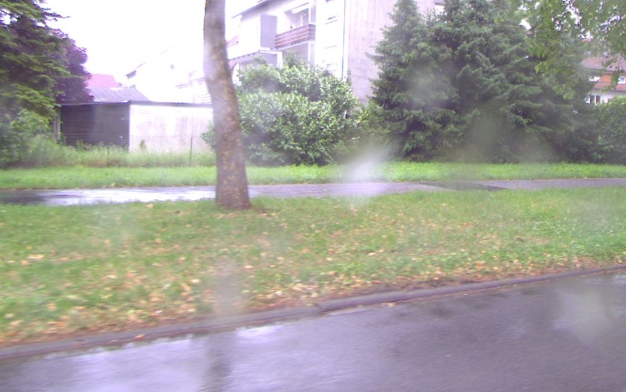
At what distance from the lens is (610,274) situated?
313 inches

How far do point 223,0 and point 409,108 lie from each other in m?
22.2

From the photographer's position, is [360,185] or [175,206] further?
[360,185]

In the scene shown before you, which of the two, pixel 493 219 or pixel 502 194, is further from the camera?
pixel 502 194

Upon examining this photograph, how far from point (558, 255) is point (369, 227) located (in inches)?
99.5

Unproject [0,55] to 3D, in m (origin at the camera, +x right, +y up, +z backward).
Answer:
(-10.48, 4.52, -21.40)

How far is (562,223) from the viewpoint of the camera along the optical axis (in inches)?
379

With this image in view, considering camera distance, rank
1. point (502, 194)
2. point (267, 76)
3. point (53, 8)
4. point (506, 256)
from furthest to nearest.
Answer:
1. point (267, 76)
2. point (53, 8)
3. point (502, 194)
4. point (506, 256)

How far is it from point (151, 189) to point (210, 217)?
4627 millimetres

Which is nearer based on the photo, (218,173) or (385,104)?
(218,173)

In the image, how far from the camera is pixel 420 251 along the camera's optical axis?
7545 mm

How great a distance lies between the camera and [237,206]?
964 cm

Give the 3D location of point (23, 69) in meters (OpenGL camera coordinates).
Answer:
(-9.78, 4.13, -21.59)

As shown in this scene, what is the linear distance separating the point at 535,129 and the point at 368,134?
9767 millimetres

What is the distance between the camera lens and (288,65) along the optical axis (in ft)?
94.0

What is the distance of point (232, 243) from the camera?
7.58 meters

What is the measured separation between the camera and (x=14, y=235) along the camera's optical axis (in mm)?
7590

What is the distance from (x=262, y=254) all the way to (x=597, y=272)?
406 cm

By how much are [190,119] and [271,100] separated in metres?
5.06

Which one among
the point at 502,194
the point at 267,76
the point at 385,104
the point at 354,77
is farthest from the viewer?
the point at 354,77

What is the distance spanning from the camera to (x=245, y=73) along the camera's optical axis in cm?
2736

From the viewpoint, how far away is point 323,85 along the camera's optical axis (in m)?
28.0

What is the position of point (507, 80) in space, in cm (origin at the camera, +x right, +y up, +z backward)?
(1029, 588, -3314)
